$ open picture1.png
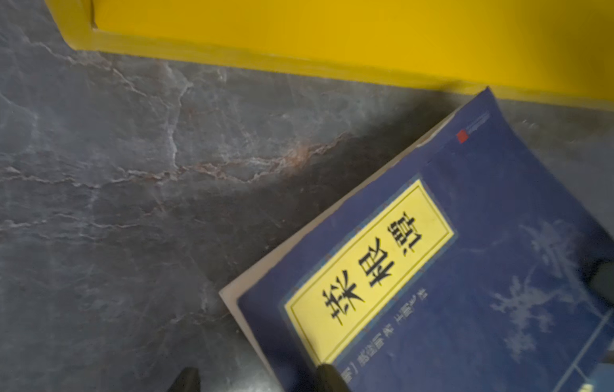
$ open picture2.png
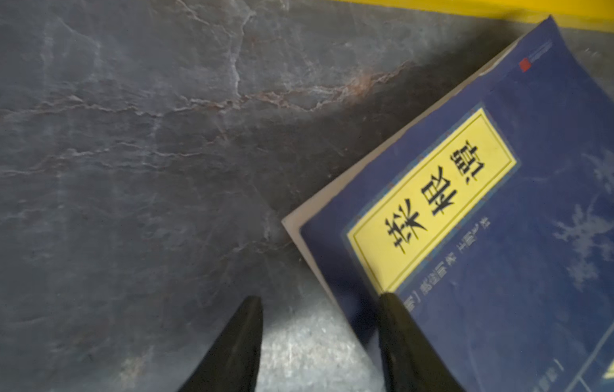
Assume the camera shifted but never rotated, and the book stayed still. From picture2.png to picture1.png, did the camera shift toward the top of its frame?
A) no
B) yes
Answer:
B
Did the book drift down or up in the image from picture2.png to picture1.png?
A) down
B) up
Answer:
A
